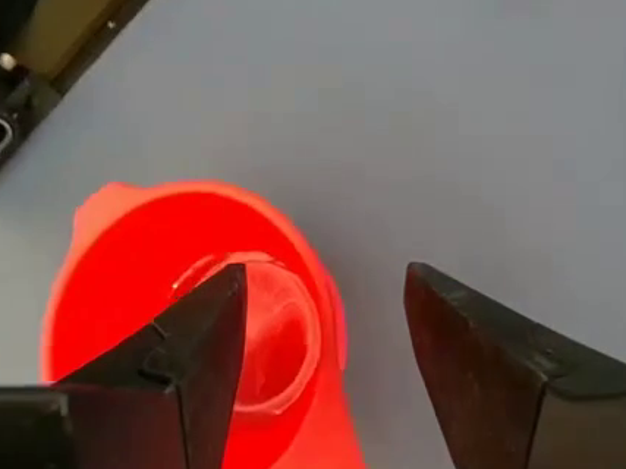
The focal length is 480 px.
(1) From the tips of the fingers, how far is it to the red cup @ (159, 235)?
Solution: 0.056 m.
